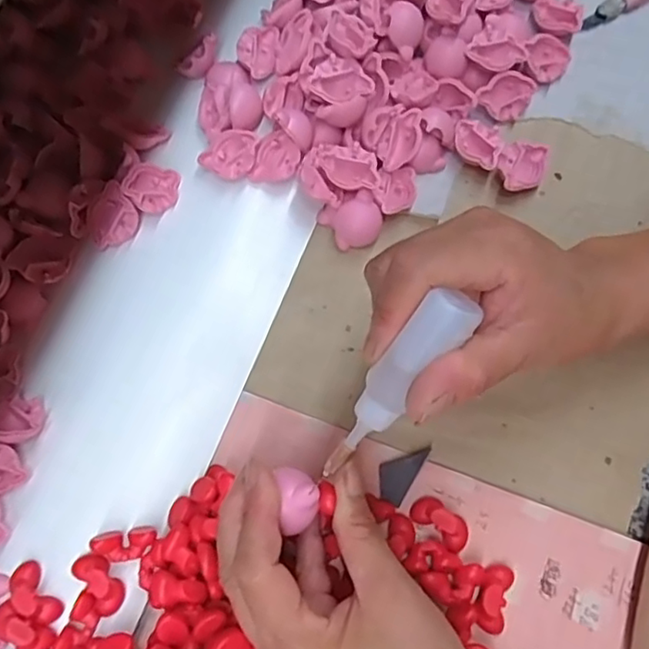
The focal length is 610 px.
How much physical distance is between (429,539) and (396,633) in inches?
3.13

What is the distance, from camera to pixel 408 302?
0.740ft

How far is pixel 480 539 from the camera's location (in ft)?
1.038

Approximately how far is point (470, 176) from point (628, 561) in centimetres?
23.3

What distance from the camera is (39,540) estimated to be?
0.320 metres

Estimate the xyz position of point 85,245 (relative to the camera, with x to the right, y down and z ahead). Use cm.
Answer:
(-14.0, -4.7, 36.1)

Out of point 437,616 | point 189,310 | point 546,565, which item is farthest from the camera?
point 189,310

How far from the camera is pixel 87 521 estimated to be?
1.061ft

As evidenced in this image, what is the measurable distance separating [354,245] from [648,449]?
0.647 feet

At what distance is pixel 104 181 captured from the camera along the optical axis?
1.171 feet

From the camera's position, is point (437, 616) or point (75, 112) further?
point (75, 112)

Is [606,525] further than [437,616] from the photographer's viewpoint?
Yes

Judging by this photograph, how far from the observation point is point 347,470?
280 millimetres

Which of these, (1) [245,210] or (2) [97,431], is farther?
(1) [245,210]

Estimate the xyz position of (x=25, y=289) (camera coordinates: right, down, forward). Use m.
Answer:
(-0.169, -0.020, 0.348)

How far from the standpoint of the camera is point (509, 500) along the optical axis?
0.321m

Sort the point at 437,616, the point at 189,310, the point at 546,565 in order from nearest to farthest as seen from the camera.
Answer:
the point at 437,616 → the point at 546,565 → the point at 189,310

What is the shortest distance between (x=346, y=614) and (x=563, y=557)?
130mm

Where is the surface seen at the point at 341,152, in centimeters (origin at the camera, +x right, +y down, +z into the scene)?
(1.0, -10.2, 35.9)

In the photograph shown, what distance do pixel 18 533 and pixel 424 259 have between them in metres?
0.255

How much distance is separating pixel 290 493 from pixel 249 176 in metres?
0.197

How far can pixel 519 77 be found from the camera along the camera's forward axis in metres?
0.379

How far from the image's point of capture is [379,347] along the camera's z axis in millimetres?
238
